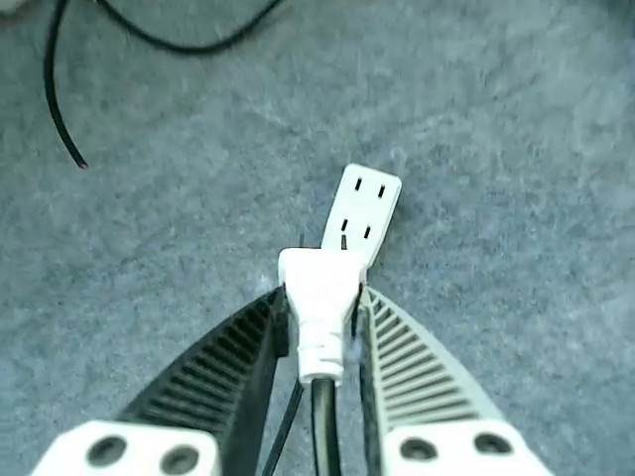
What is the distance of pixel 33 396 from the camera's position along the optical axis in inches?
9.85

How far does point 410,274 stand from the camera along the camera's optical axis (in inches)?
9.38

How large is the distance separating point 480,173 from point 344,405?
0.14m

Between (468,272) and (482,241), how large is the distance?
1.8 cm

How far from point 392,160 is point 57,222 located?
18.9 centimetres

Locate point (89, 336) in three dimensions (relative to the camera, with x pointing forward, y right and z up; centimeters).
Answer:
(24.9, -12.6, -5.4)

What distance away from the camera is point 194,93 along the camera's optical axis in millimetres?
252

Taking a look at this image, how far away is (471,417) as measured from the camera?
0.267ft

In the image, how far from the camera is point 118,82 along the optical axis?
255mm

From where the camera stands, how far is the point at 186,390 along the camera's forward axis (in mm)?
90

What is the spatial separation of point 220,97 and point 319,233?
9.4cm

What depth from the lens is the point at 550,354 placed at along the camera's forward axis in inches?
9.18

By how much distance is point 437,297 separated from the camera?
237mm

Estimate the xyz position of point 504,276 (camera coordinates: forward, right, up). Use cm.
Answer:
(23.5, 9.8, -2.0)

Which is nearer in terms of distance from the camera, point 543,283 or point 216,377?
point 216,377

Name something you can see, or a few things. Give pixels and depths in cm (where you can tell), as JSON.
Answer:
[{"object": "white two-prong plug", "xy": [319, 332], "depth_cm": 12.0}, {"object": "black cable", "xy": [49, 89]}, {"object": "socket block", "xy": [366, 198], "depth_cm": 22.2}]

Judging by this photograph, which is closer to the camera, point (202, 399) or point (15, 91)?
point (202, 399)

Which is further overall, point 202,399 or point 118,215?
point 118,215
